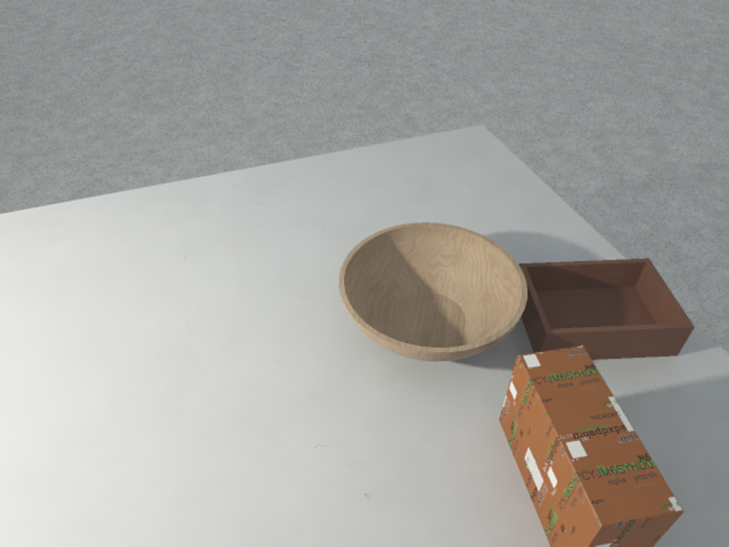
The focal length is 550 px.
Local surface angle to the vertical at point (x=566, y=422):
90°
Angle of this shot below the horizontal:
43°
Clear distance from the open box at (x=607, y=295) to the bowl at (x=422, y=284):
1.2 cm
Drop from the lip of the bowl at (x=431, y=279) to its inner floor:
4.7 cm
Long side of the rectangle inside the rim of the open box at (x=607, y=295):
10.8 cm
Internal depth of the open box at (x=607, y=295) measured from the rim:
3.1 cm
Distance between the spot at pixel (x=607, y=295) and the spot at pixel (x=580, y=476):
24.5 cm
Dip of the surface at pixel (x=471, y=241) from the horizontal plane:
74°
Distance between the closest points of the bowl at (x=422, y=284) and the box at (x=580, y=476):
3.2 cm
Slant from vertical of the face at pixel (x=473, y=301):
53°
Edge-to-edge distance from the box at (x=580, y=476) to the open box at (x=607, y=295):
4.6 cm
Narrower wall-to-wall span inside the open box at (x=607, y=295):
7.3 cm
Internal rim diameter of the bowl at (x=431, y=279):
14.3 cm
